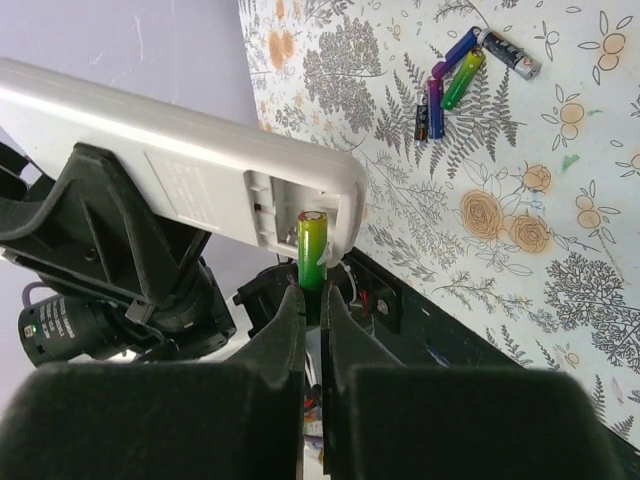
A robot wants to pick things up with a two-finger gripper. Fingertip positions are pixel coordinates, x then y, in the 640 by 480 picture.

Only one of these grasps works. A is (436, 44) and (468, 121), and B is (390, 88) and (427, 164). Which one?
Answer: A

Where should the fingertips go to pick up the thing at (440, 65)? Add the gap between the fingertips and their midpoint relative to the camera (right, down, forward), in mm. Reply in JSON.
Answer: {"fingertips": [[437, 47], [467, 118]], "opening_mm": 54, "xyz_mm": [93, -114, 275]}

